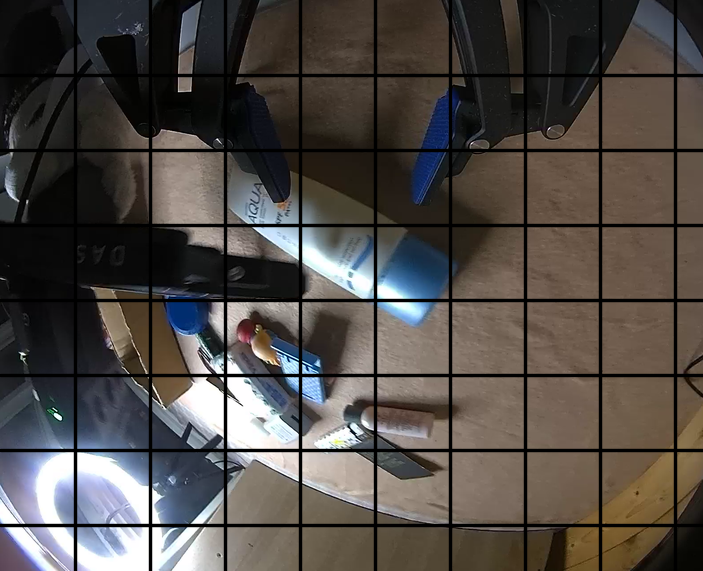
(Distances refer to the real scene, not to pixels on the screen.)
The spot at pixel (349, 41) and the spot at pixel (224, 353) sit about 0.258 m from each other.
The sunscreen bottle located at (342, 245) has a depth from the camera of 0.130 m.
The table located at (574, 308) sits 0.119 m from the camera.
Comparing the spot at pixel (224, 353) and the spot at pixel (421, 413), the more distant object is the spot at pixel (224, 353).
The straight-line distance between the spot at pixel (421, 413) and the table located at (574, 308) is 0.128 m.
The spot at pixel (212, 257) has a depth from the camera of 0.093 m.
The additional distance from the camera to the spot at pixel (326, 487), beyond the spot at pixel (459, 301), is 0.189 m.
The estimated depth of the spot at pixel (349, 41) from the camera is 0.107 m.
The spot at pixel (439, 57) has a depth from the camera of 0.096 m.
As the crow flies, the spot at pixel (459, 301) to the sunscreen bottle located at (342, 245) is 0.073 m.
